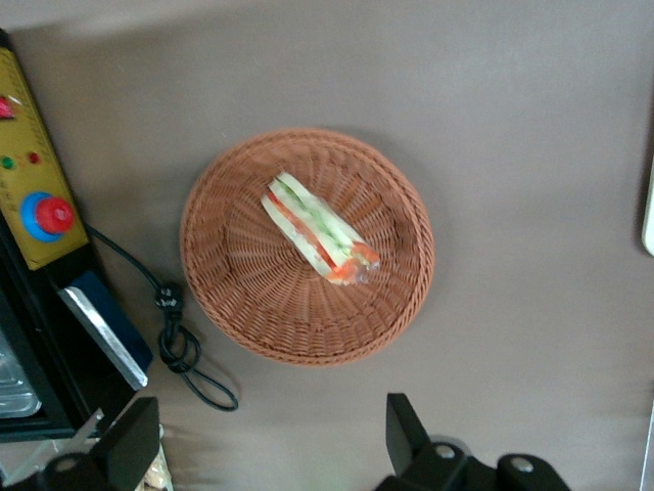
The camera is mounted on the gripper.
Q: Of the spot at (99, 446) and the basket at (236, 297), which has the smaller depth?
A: The spot at (99, 446).
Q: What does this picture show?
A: A wrapped sandwich sits in a round woven basket on a grey surface, with a black and yellow device and its cable on the left and dark gripper fingers at the bottom edge.
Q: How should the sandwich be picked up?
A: Gently by its sides, without squeezing.
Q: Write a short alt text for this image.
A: A wrapped sandwich in a wicker basket, seen from above.
